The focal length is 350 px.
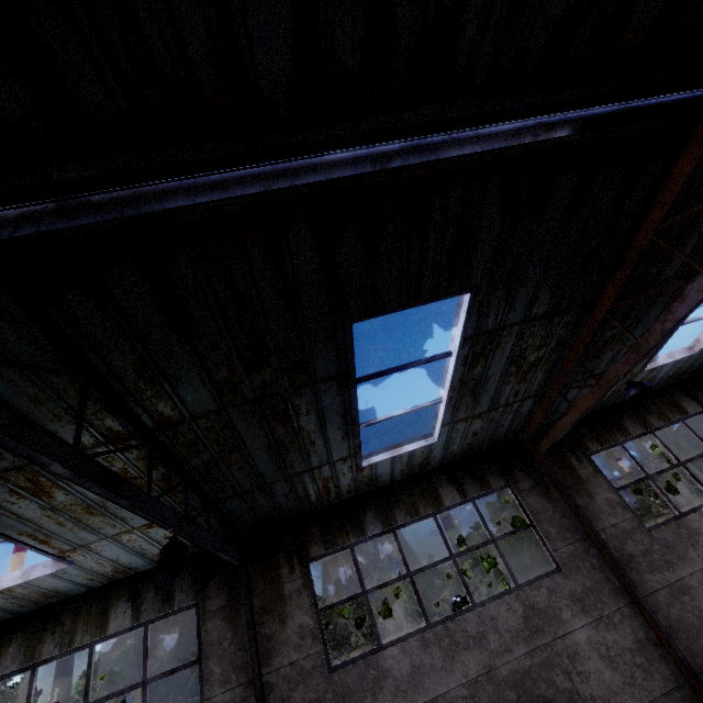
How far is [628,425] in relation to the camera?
400 inches

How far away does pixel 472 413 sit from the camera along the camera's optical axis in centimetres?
807

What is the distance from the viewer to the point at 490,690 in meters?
6.84

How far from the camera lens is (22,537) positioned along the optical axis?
591 centimetres

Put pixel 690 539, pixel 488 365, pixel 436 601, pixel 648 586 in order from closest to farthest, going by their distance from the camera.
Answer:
pixel 488 365 < pixel 648 586 < pixel 690 539 < pixel 436 601

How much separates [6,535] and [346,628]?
957 inches

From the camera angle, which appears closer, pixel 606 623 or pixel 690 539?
pixel 606 623

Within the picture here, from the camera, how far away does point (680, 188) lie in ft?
15.8

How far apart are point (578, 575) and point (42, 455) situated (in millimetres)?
10132

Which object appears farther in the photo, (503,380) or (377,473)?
(377,473)

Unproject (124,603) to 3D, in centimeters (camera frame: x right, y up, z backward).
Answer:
(-506, -562, -784)

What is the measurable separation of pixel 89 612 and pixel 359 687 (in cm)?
606

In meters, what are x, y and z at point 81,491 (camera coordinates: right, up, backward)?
(-4.28, -2.22, -5.58)

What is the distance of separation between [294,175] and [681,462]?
12.3 metres

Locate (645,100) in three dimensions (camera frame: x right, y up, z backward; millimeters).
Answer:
(3337, 2851, -3992)

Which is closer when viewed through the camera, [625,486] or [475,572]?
[625,486]

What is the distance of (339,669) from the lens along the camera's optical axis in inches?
281

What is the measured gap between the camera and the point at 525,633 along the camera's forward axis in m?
7.36

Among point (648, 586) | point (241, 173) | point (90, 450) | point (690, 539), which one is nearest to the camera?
point (241, 173)

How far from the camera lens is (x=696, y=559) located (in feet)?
26.6

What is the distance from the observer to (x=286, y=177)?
3.13 m

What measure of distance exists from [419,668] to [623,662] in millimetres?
4091

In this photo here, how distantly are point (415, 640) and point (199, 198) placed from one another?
29.3 ft
